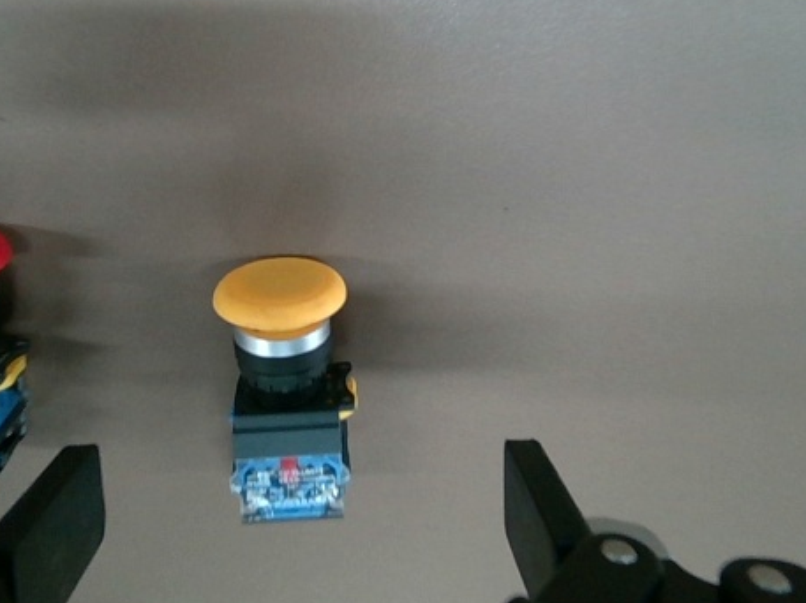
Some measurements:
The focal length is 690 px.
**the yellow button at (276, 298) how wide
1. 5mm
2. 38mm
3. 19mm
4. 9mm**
2

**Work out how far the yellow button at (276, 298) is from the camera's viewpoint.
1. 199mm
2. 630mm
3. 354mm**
1

